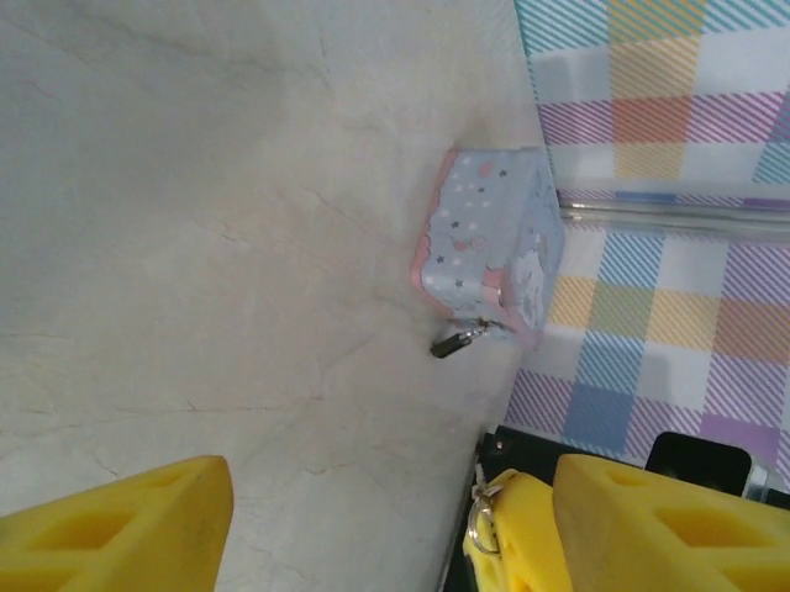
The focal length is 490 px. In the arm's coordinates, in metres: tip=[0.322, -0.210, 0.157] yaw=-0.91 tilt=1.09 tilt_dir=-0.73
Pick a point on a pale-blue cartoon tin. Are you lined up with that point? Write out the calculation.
Pale-blue cartoon tin: at (488, 236)
Where the gripper would land, going straight down: (14, 352)
Error right in the picture ≈ 0.281 m
Error up in the picture ≈ -0.002 m
Picture right, in the arm's axes = (cos(yaw), sin(yaw)) = (cos(-0.91), sin(-0.91)) = (0.614, -0.790)
Picture up, in the arm's axes = (-sin(yaw), cos(yaw)) = (0.790, 0.614)
Move = error right * picture right + error up * picture up = 0.281 * (0.614, -0.790) + (-0.002) * (0.790, 0.614) = (0.171, -0.223) m
Goal = tip + move = (0.322, -0.210) + (0.171, -0.223) = (0.493, -0.433) m
Length of the move = sqrt(0.171^2 + (-0.223)^2) = 0.281 m
Lined up (within 0.02 m)? 0.281 >= 0.02, so no
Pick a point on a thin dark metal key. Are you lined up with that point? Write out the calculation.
Thin dark metal key: at (482, 524)
Where the gripper would land, going straight down: (14, 352)
Error right in the picture ≈ 0.050 m
Error up in the picture ≈ -0.049 m
Picture right, in the arm's axes = (cos(yaw), sin(yaw)) = (cos(-0.91), sin(-0.91)) = (0.614, -0.790)
Picture up, in the arm's axes = (-sin(yaw), cos(yaw)) = (0.790, 0.614)
Move = error right * picture right + error up * picture up = 0.050 * (0.614, -0.790) + (-0.049) * (0.790, 0.614) = (-0.008, -0.070) m
Goal = tip + move = (0.322, -0.210) + (-0.008, -0.070) = (0.314, -0.280) m
Length of the move = sqrt((-0.008)^2 + (-0.070)^2) = 0.070 m
Lined up (within 0.02 m)? 0.070 >= 0.02, so no
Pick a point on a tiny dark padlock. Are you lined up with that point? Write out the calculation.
Tiny dark padlock: at (457, 342)
Where the gripper would land, going straight down: (14, 352)
Error right in the picture ≈ 0.309 m
Error up in the picture ≈ -0.102 m (as if seen from straight overhead; perspective puts the point's pixel above the landing spot)
Picture right, in the arm's axes = (cos(yaw), sin(yaw)) = (cos(-0.91), sin(-0.91)) = (0.614, -0.790)
Picture up, in the arm's axes = (-sin(yaw), cos(yaw)) = (0.790, 0.614)
Move = error right * picture right + error up * picture up = 0.309 * (0.614, -0.790) + (-0.102) * (0.790, 0.614) = (0.109, -0.307) m
Goal = tip + move = (0.322, -0.210) + (0.109, -0.307) = (0.431, -0.517) m
Length of the move = sqrt(0.109^2 + (-0.307)^2) = 0.326 m
Lined up (within 0.02 m)? 0.326 >= 0.02, so no
